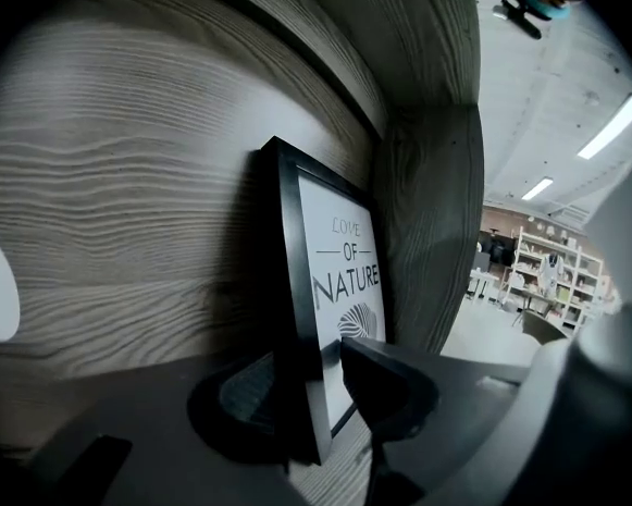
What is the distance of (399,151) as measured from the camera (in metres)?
0.176

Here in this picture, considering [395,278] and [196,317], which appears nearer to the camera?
[196,317]

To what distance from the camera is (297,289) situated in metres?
0.083

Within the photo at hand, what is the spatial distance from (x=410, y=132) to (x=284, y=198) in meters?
0.201

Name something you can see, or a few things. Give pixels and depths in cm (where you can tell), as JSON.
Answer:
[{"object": "bottom board", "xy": [323, 483]}, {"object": "back panel", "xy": [124, 253]}, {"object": "upright divider", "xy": [429, 220], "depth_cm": 16.0}]

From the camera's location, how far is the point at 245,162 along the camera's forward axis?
0.260 ft

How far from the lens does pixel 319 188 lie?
10.8cm

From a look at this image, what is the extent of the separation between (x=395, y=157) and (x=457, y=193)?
8.6 cm

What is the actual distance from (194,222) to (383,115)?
23.5 cm

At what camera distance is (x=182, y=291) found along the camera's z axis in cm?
6.5

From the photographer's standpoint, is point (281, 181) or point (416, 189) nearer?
point (281, 181)

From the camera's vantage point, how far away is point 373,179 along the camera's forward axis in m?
0.200

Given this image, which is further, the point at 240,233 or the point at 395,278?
the point at 395,278

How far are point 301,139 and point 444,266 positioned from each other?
7.09 inches

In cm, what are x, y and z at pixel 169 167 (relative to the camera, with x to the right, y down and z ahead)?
(-6.3, -3.8, 5.2)

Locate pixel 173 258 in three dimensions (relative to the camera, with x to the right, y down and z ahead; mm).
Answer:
(-65, 2, 61)

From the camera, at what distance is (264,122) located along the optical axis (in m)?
0.081

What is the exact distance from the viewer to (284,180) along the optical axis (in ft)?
0.277
